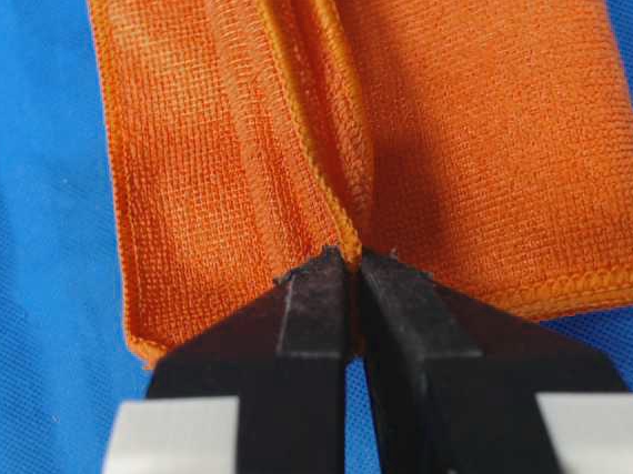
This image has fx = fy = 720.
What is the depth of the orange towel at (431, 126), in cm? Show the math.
Real span ≈ 13.0 cm
Edge pixels: (111, 162), (629, 104)
Apparent span = √((629 - 111)² + (162 - 104)²) = 521 px
Depth = focal length · real span / apparent span = 720 · 13.0 / 521 = 18.0 cm
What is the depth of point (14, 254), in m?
0.224
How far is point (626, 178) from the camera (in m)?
0.165
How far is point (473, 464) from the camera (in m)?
0.077
